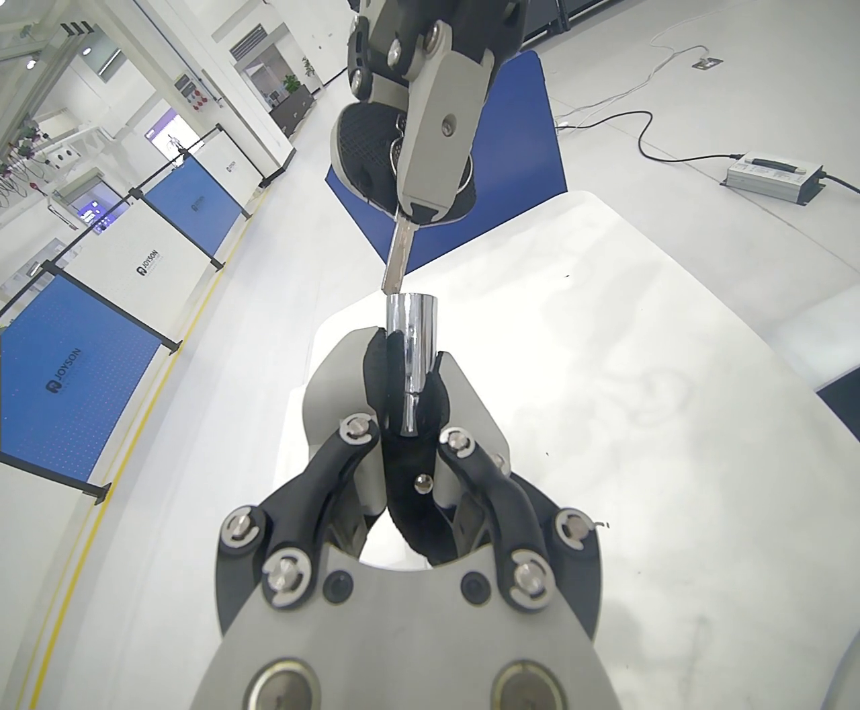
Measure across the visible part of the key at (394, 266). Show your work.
Real span ≈ 2.8 cm
Edge pixels: (387, 294), (407, 221)
Apparent span = √((407 − 387)² + (294 − 221)²) = 76 px
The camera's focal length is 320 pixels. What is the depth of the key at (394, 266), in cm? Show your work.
Distance from the camera = focal length × real span ÷ apparent span = 320 × 2.8 ÷ 76 = 11.8 cm
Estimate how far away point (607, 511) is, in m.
0.278
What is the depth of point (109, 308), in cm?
266.9
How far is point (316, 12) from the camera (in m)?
4.917
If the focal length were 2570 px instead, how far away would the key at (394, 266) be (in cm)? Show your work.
Distance from the camera = focal length × real span ÷ apparent span = 2570 × 2.8 ÷ 76 = 94.7 cm
